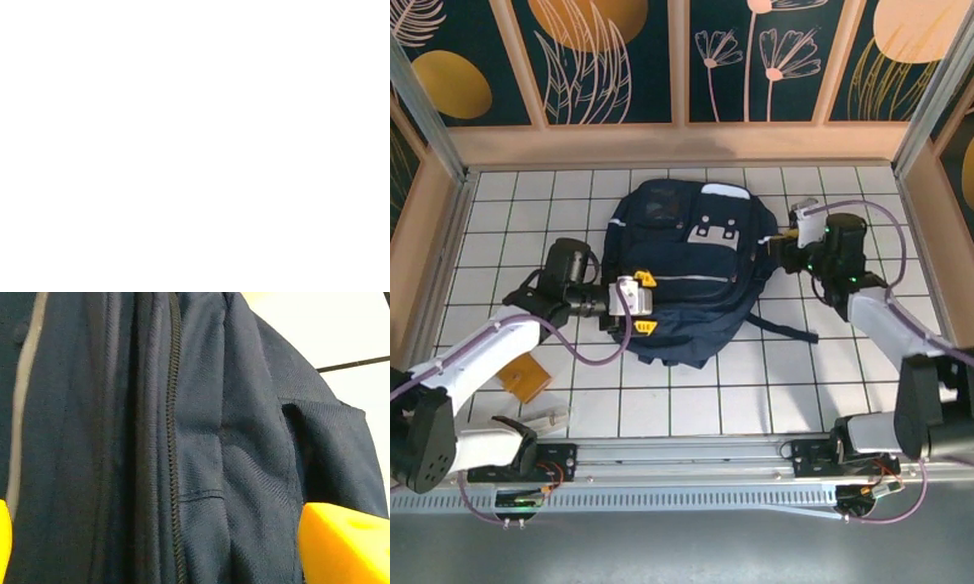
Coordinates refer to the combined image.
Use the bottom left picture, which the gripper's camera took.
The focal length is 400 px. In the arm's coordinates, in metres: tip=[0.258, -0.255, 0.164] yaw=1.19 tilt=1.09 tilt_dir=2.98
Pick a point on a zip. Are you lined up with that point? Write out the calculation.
Zip: at (172, 438)
Where the gripper would land, going straight down: (219, 563)
Error right in the picture ≈ -0.007 m
Error up in the picture ≈ 0.039 m
Picture right, in the arm's axes = (cos(yaw), sin(yaw)) = (cos(1.19), sin(1.19)) = (0.372, 0.928)
Picture up, in the arm's axes = (-sin(yaw), cos(yaw)) = (-0.928, 0.372)
Move = error right × picture right + error up × picture up = -0.007 × (0.372, 0.928) + 0.039 × (-0.928, 0.372) = (-0.039, 0.008) m
Goal = tip + move = (0.258, -0.255) + (-0.039, 0.008) = (0.219, -0.247) m
Distance to move = √((-0.039)² + 0.008²) = 0.040 m
Lined up (within 0.02 m)? 0.040 ≥ 0.02, so no
